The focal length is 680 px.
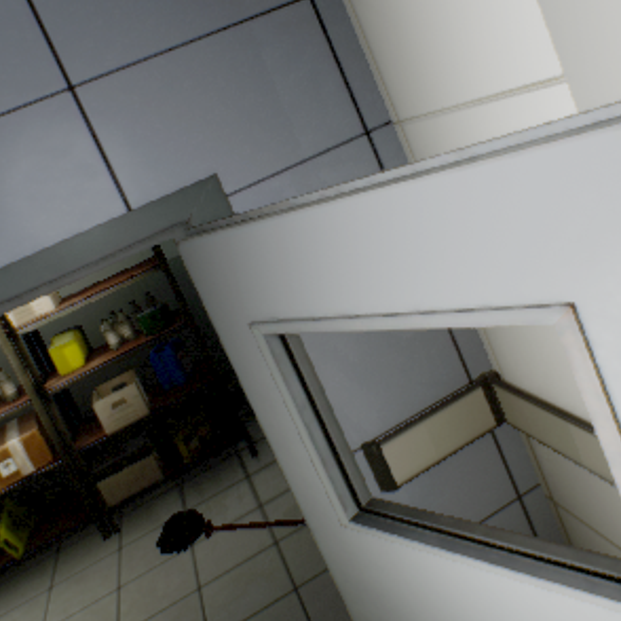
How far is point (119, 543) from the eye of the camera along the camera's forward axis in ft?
16.9

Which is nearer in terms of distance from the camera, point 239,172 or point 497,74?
point 497,74

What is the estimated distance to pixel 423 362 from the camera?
242 centimetres

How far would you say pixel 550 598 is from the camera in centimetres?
158

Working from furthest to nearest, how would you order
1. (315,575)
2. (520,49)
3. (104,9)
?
(315,575) → (104,9) → (520,49)

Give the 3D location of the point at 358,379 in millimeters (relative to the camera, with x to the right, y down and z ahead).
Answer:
(167, 220, 2368)

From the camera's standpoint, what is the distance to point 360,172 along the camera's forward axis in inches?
88.5

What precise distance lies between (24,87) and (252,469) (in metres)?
3.86

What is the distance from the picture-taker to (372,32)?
2048 mm

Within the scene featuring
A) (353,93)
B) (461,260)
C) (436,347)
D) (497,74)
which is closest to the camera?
(461,260)

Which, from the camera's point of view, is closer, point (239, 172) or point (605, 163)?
point (605, 163)

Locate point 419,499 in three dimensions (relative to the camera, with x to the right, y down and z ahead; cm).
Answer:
(39, 65, 250)

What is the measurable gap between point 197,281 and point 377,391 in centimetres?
76

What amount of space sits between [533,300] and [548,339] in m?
0.86

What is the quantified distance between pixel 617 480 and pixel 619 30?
2.61 ft

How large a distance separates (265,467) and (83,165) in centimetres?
362

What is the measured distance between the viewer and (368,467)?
243 cm

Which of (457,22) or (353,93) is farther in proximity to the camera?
(353,93)

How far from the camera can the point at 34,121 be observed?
1.97 m

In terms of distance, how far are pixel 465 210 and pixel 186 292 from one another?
489 cm

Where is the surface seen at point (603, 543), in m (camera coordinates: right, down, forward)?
(0.98, 0.76, 2.36)

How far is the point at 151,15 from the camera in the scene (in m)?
2.00

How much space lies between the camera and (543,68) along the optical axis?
1.39 m
